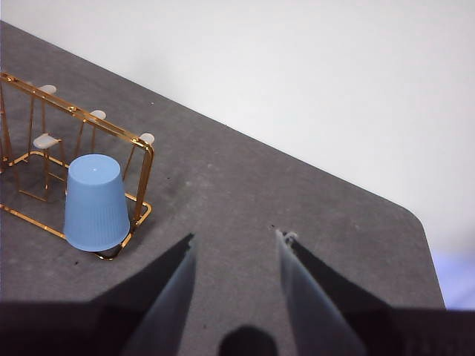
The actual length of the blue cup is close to 127 mm.
